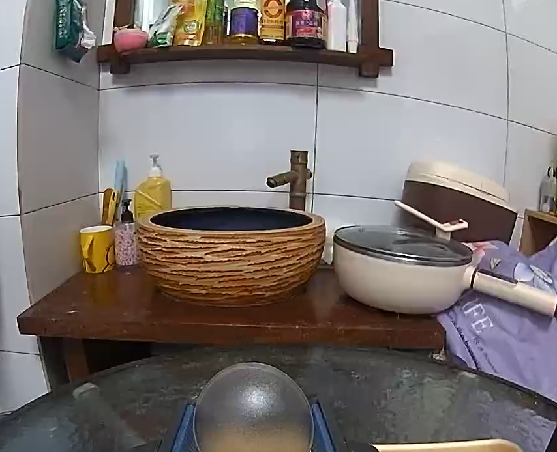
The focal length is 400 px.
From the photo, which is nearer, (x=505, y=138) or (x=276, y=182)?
(x=276, y=182)

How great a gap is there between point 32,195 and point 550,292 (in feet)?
3.299

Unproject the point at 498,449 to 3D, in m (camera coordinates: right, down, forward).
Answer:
(0.104, 0.096, 0.142)

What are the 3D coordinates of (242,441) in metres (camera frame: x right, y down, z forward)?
(-0.010, 0.060, 0.099)

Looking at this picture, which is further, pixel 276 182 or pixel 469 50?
pixel 469 50

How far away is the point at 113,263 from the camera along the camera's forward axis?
93.6 centimetres

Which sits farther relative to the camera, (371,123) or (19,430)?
(371,123)

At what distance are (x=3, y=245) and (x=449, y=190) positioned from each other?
951 mm

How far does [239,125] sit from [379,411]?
0.822 m

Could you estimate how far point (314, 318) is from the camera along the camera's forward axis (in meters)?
0.673

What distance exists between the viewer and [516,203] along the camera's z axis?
111.1 centimetres

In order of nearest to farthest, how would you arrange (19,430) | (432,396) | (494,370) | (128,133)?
(19,430)
(432,396)
(494,370)
(128,133)

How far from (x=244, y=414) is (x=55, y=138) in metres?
0.872

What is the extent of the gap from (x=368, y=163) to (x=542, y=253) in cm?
53.4

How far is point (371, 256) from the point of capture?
2.225 ft

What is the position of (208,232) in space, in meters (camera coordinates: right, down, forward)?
(-0.114, 0.010, 0.650)

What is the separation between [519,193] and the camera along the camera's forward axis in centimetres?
110.5

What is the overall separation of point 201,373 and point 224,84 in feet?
2.595

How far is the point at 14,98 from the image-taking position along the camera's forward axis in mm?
615

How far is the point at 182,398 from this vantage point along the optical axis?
16.60 inches

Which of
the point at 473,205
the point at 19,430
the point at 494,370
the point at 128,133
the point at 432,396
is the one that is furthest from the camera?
the point at 128,133

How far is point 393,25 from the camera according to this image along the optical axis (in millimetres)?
1014

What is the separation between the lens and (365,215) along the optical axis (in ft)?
3.594
